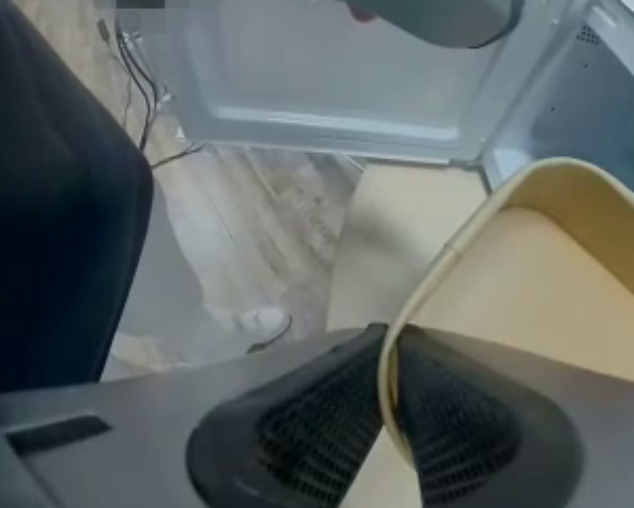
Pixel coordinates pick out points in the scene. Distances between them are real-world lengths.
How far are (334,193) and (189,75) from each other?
916 millimetres

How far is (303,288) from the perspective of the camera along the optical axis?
109.4cm

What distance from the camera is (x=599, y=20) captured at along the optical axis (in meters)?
0.133

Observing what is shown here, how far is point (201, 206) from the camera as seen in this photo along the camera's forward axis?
118.2 centimetres

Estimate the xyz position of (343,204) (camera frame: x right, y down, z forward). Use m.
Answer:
(0.093, -0.178, 1.158)

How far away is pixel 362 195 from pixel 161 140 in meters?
1.215

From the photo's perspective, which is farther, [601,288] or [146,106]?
[146,106]

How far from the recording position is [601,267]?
0.125 meters

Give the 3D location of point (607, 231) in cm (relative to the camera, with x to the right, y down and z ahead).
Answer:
(13.2, -0.2, 11.1)

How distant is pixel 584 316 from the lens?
0.130 m

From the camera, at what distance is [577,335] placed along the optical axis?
13.1cm

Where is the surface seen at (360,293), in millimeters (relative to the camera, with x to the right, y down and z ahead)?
(42, 40, 324)

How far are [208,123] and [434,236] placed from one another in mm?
278

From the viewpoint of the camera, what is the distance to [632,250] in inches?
4.20

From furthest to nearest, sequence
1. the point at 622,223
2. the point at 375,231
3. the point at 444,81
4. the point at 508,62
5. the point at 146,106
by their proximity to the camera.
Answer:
the point at 146,106 > the point at 375,231 > the point at 444,81 > the point at 508,62 > the point at 622,223

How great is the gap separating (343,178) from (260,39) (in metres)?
0.963

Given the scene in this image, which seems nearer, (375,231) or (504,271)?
(504,271)

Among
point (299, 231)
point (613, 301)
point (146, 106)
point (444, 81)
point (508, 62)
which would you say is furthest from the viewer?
point (146, 106)

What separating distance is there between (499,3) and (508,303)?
0.425 ft

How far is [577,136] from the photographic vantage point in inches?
11.88

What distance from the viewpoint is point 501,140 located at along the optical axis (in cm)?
29.9

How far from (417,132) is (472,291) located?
0.756ft

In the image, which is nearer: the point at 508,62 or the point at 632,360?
the point at 632,360
